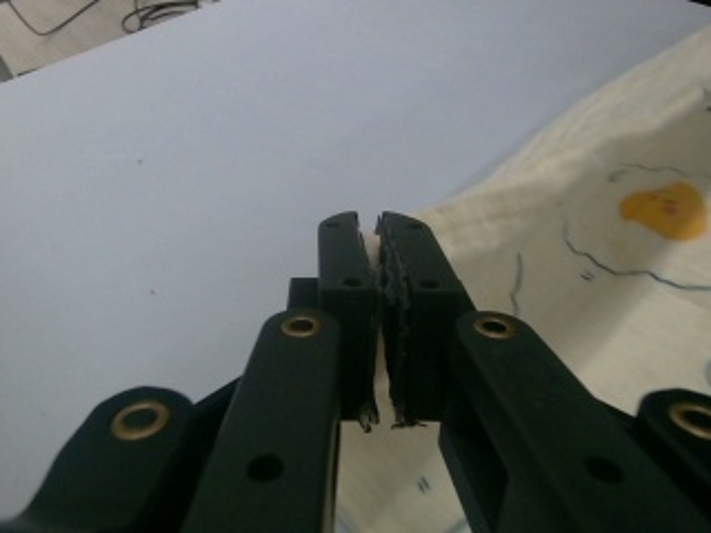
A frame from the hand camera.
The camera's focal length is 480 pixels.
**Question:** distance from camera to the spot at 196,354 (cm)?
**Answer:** Approximately 17.1 cm.

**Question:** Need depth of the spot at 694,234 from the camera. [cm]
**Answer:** 19.9 cm from the camera.

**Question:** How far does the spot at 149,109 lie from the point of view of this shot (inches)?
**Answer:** Close to 10.4 in.

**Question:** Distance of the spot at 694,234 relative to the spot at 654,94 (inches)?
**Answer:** roughly 3.0 in

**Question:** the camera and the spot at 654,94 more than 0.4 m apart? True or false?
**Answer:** False.

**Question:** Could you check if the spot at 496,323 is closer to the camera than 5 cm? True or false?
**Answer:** False.

